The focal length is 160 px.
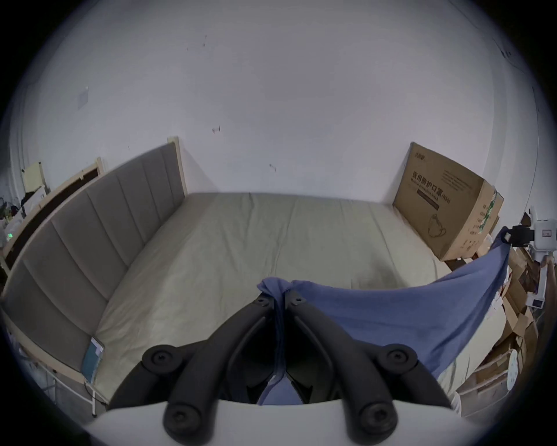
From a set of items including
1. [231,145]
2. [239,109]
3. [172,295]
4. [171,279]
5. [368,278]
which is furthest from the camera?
[231,145]

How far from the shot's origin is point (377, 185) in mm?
995

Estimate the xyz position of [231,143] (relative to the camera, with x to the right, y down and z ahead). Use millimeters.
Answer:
(-270, -458, 847)

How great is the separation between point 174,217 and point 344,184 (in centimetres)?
103.0

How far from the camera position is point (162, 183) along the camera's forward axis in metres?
0.690

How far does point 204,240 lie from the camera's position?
634 mm

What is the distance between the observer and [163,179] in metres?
0.704

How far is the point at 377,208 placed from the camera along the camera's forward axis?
38.54 inches

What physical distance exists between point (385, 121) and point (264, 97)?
0.726 meters

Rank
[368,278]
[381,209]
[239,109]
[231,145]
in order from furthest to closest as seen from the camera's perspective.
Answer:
[381,209]
[231,145]
[239,109]
[368,278]

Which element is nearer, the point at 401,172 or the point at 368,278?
the point at 368,278

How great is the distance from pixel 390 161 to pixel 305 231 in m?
0.797

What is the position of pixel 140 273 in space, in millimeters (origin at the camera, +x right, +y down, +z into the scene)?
(-520, 186, 461)

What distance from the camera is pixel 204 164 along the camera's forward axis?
910mm

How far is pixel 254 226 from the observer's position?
731 mm

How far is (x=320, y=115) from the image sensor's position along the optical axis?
2.490 ft

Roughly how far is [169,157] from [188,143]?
0.531 feet

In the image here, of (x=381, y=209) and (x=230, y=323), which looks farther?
(x=381, y=209)

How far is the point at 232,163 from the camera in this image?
914mm

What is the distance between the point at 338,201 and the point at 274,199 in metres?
0.406

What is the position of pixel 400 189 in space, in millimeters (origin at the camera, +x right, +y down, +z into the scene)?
(891, -249, 979)

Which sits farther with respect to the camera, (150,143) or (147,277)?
(150,143)

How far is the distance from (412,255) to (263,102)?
107.7 cm
